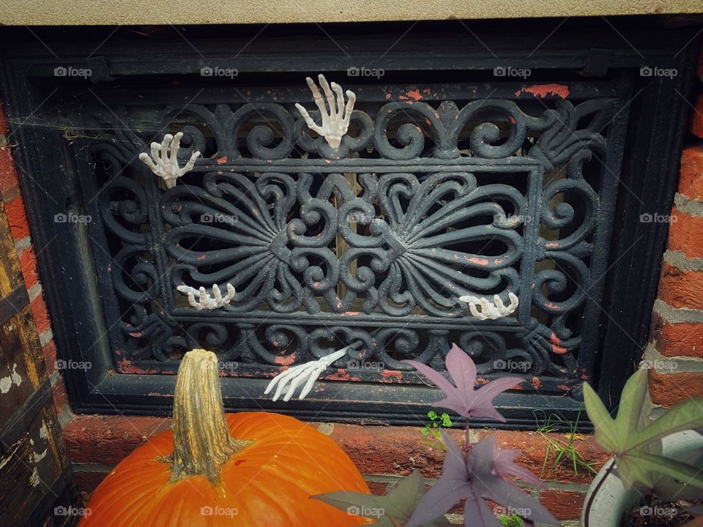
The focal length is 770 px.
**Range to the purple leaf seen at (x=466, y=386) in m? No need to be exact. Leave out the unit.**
0.65

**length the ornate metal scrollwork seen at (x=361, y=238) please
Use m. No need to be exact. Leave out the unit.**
0.60

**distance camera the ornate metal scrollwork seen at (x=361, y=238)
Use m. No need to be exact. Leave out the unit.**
0.92

